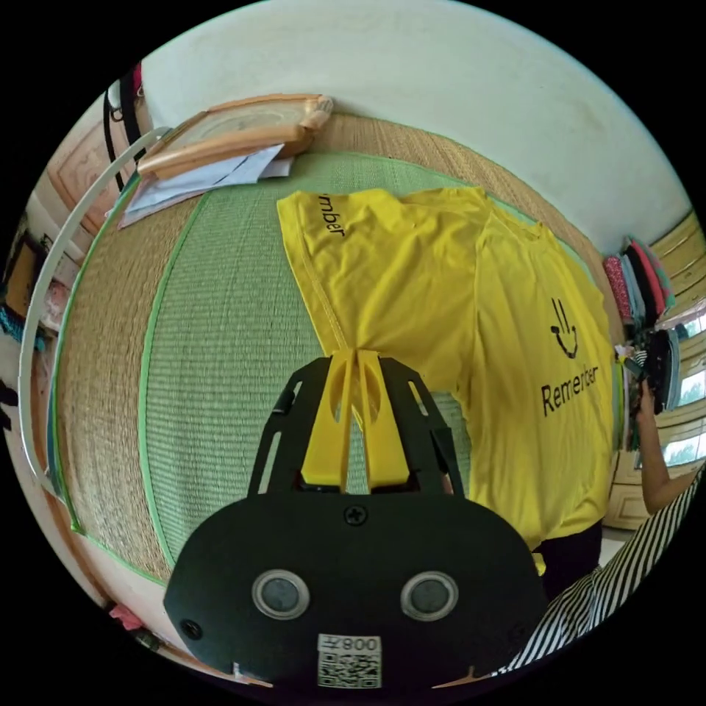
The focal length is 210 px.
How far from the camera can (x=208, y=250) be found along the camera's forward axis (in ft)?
0.465

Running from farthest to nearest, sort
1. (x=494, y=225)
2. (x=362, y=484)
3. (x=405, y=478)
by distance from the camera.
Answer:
(x=494, y=225) → (x=362, y=484) → (x=405, y=478)

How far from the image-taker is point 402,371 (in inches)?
4.11

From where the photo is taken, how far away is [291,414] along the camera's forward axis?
0.264ft

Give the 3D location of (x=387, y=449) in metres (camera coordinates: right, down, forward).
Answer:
(0.011, 0.032, 0.069)

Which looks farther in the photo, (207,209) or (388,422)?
(207,209)

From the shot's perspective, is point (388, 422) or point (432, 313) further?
point (432, 313)

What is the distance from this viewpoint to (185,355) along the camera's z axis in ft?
0.411

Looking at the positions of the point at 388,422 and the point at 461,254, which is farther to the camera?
the point at 461,254

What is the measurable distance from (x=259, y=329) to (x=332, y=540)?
136 millimetres

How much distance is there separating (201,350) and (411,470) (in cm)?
15.6

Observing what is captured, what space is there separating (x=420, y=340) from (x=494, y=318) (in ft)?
0.297

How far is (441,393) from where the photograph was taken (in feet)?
0.513

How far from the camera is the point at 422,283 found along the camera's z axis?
0.542 feet

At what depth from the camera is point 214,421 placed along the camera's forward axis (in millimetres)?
122

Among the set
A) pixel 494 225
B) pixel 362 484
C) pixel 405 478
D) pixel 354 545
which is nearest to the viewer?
pixel 354 545

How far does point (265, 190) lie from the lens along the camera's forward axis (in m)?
0.162

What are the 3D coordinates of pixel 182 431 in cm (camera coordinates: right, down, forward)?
(-13.0, 5.3, 11.5)

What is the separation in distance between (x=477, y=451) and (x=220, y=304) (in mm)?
244

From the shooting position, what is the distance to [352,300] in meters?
0.150

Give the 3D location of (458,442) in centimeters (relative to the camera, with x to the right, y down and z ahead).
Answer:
(8.5, 6.9, 15.2)

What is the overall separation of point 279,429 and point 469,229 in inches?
10.51

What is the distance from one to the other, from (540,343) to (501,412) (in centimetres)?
11.4
